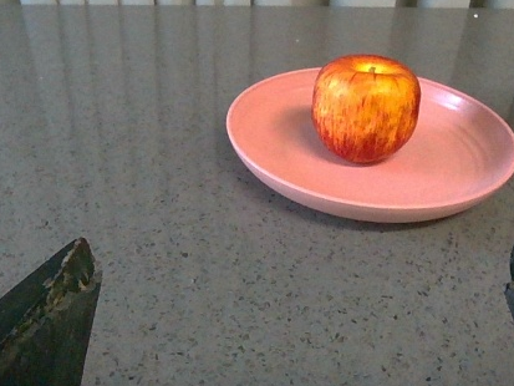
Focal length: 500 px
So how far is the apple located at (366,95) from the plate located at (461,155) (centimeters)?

9.6 cm

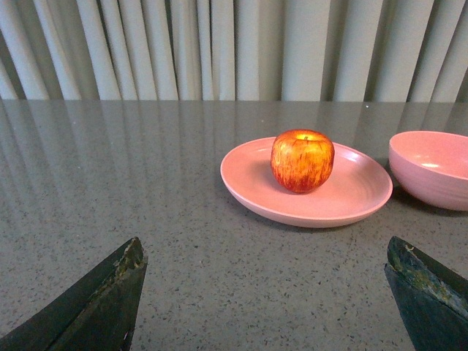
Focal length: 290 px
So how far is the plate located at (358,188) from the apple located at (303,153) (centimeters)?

9.8 cm

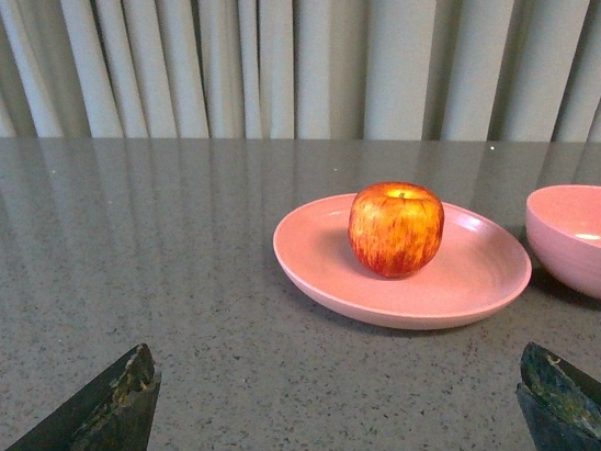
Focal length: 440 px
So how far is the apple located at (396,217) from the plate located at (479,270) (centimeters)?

9.8 cm

